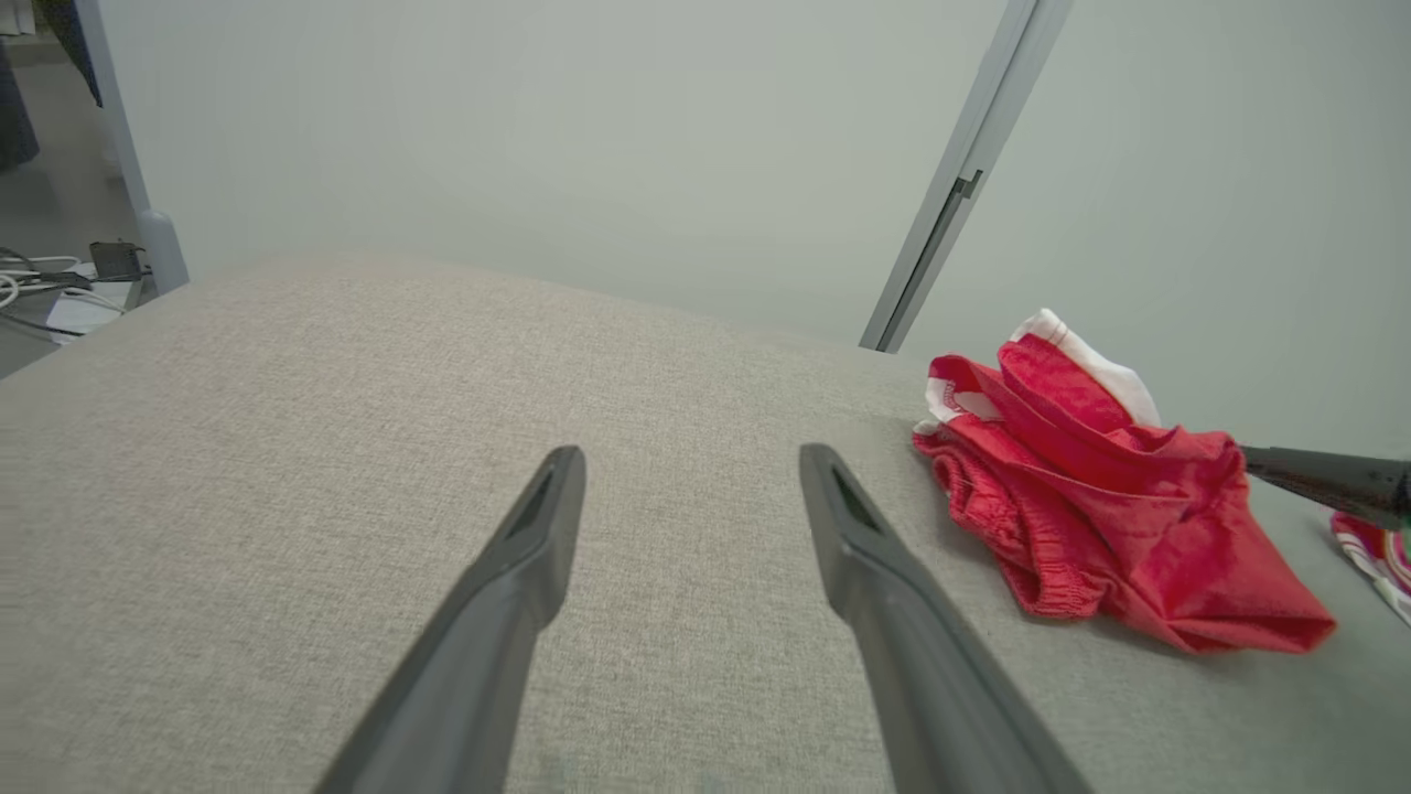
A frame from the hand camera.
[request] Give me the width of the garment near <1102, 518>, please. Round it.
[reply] 12 centimeters
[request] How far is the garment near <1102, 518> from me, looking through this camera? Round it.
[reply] 23 centimeters
